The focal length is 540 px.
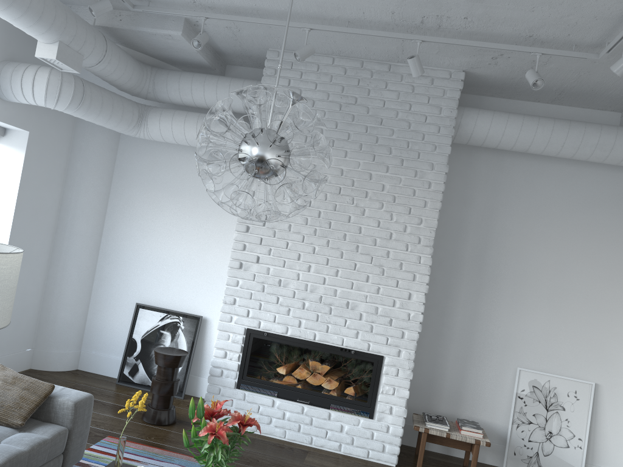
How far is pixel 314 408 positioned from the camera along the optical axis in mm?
4415

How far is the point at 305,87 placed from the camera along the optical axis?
4.54m

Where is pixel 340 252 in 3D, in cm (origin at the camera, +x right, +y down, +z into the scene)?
(24, 16, 443)

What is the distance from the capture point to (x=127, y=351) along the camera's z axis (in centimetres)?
519

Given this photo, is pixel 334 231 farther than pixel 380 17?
Yes

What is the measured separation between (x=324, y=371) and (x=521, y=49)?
2.81 metres

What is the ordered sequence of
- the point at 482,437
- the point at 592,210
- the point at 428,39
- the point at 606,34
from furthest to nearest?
the point at 592,210 > the point at 482,437 > the point at 428,39 > the point at 606,34

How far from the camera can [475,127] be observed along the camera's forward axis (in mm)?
4423

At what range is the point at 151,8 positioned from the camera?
4.04 metres

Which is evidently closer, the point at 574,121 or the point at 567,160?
the point at 574,121

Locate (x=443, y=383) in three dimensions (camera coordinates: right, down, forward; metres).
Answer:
(1.18, 1.34, 4.82)

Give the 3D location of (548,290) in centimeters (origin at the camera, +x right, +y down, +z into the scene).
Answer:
(207, 50, 472)

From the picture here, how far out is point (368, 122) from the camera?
4445 millimetres

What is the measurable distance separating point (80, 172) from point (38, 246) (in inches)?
31.2

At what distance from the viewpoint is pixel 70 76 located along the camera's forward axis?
4215 millimetres

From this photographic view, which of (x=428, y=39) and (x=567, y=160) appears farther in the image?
(x=567, y=160)

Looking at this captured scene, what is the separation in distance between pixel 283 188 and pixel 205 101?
3098 millimetres

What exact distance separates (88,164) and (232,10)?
2231 millimetres

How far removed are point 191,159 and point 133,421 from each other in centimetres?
245

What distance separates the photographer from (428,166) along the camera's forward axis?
435cm

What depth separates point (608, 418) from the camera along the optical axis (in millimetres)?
4594

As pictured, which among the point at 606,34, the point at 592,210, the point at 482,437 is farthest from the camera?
the point at 592,210

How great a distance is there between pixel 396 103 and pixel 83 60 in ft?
8.06
